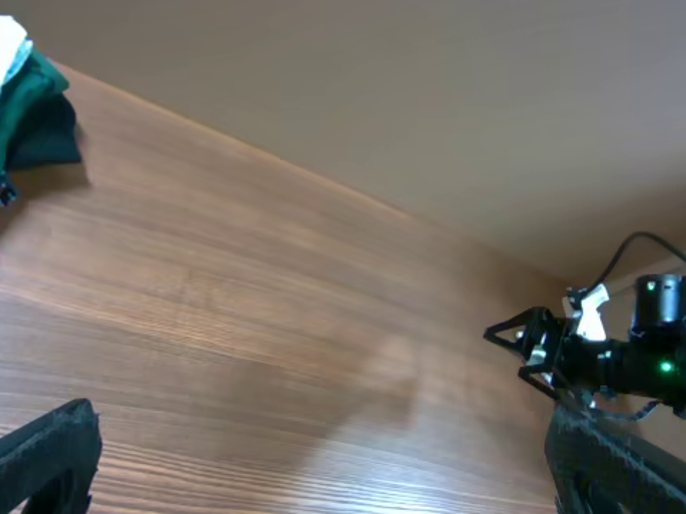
Of the pair the surface at (x=418, y=437) and the surface at (x=20, y=331), the one farther out is the surface at (x=418, y=437).
The camera is separated from the surface at (x=89, y=331) by 482 millimeters.
Of the surface at (x=163, y=361) and the surface at (x=5, y=464), the camera is closer to the surface at (x=5, y=464).
